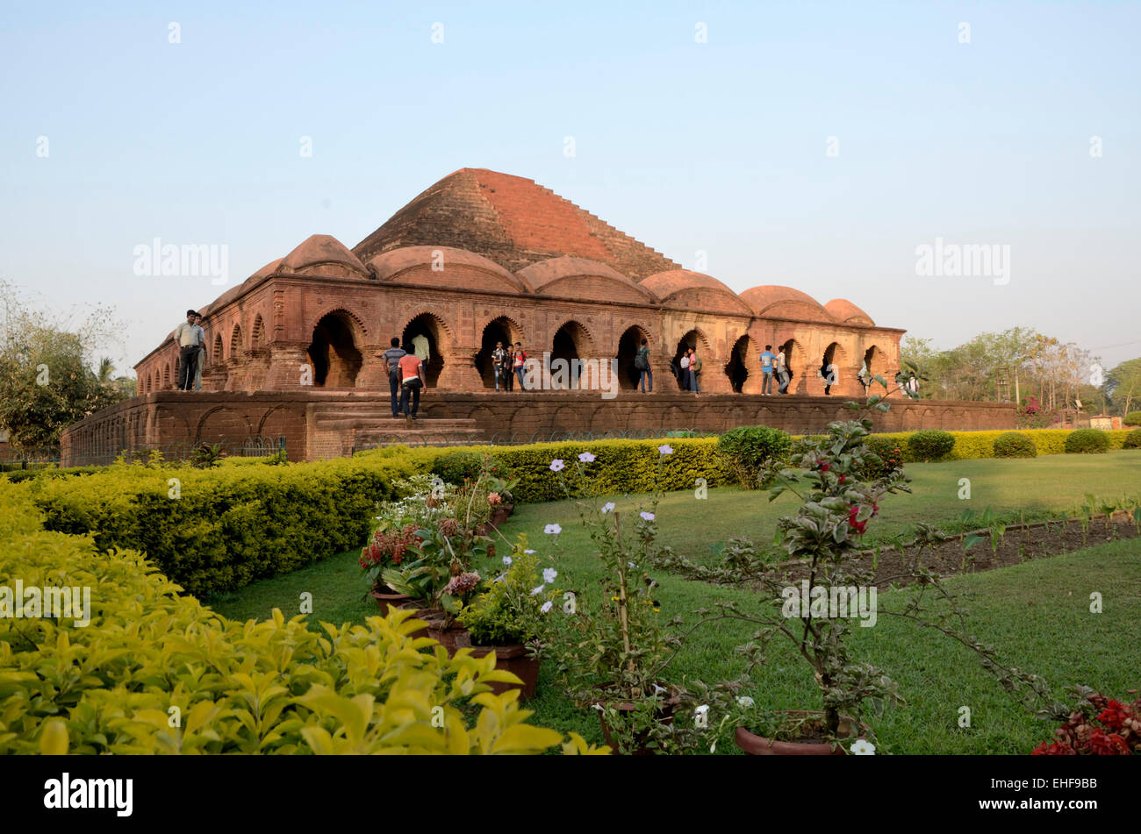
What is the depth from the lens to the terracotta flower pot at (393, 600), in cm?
501.2
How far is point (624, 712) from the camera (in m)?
2.94
